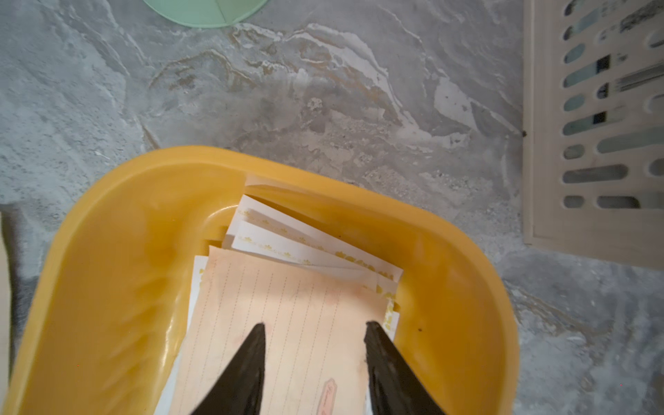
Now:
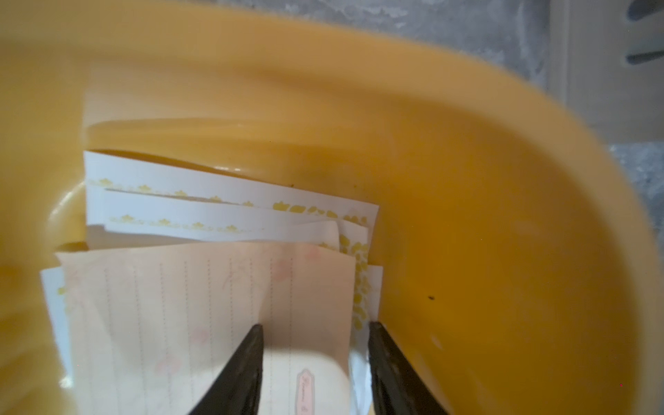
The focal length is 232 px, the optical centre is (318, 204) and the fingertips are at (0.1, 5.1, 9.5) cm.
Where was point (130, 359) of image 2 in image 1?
[223, 327]
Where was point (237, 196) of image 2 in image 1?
[315, 241]
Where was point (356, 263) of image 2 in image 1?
[386, 305]
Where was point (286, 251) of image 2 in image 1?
[338, 285]
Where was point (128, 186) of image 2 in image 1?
[256, 219]
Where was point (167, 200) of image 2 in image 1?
[274, 234]
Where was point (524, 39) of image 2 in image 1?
[506, 175]
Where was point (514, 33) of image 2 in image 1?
[499, 170]
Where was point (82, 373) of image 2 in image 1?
[194, 327]
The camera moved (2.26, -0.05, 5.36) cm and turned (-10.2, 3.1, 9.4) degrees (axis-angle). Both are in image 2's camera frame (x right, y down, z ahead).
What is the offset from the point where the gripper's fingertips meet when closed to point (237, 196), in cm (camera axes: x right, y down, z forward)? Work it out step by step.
In image 1: (315, 241)
Lens distortion: small
With the camera's turn undone = (315, 241) rotated by (10.2, -3.1, -9.4) degrees = (305, 201)
Parallax in x = 305 − 237 = 68 px
Pixels from centre = 305 − 318 = -13 px
Depth = (focal length × move right − pixels from centre × move ahead) ÷ parallax = (232 × 2.26 − (-13) × 5.36) ÷ 68 = (524.32 − (-69.68)) ÷ 68 = 594 ÷ 68 = 8.7 cm
Right of the camera = (x − centre x) × depth ÷ focal length = (237 − 318) × 8.7 ÷ 232 = -3.0 cm
Down from the camera = (y − centre y) × depth ÷ focal length = (196 − 204) × 8.7 ÷ 232 = -0.3 cm
Offset = (right, down, depth) − fingertips = (-3.0, -0.3, 8.7) − (0.1, 5.1, 9.5) = (-3.1, -5.4, -0.8) cm
Between the fingers? no
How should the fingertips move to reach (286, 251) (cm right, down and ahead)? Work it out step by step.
In image 1: (338, 285)
Lens distortion: small
With the camera's turn undone = (338, 285) rotated by (10.2, -3.1, -9.4) degrees = (334, 238)
Parallax in x = 334 − 286 = 48 px
Pixels from centre = 334 − 318 = 16 px
Depth = (focal length × move right − pixels from centre × move ahead) ÷ parallax = (232 × 2.26 − 16 × 5.36) ÷ 48 = (524.32 − 85.76) ÷ 48 = 438.56 ÷ 48 = 9.1 cm
Right of the camera ≈ -1.3 cm
Down from the camera ≈ 1.7 cm
Offset = (right, down, depth) − fingertips = (-1.3, 1.7, 9.1) − (0.1, 5.1, 9.5) = (-1.4, -3.4, -0.4) cm
Between the fingers? no
